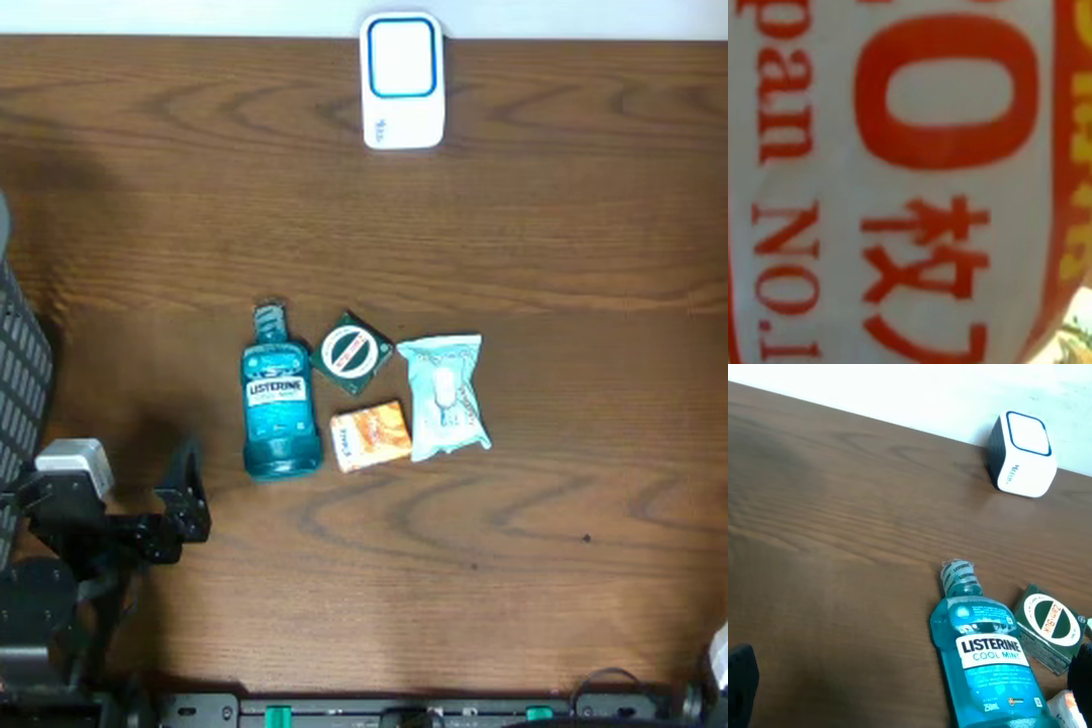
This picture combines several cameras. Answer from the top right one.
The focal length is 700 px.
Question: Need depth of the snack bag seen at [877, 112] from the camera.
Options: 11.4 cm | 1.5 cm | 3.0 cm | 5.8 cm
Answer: 5.8 cm

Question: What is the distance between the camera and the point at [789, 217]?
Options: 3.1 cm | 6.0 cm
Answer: 6.0 cm

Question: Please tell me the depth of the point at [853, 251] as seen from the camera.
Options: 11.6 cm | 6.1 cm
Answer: 6.1 cm

